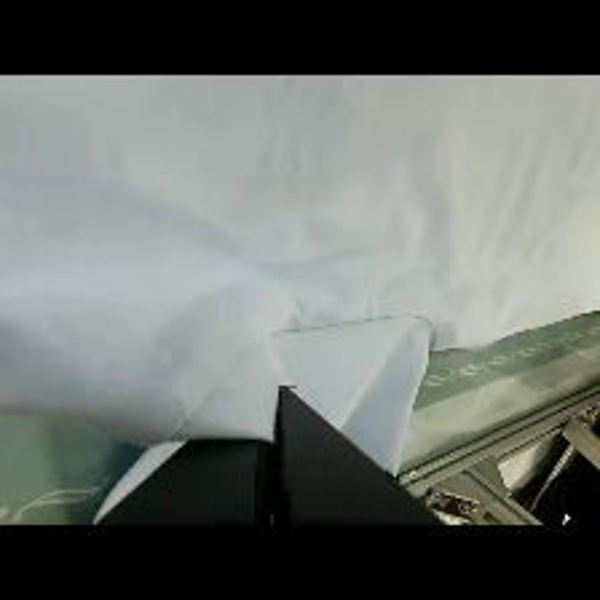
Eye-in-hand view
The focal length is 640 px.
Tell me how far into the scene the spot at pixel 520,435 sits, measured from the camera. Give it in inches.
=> 18.9
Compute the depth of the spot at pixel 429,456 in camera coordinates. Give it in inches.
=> 15.9
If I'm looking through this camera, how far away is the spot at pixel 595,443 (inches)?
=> 21.3
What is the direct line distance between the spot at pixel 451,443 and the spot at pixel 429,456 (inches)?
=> 0.8
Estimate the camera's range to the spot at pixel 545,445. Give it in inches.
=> 22.0
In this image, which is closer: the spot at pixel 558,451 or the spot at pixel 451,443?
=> spot at pixel 451,443
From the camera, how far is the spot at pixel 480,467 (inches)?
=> 16.8
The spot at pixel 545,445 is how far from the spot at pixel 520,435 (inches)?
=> 3.8
